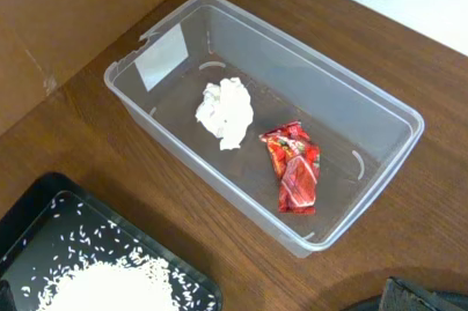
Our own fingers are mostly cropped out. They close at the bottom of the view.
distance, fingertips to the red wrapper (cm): 36.4
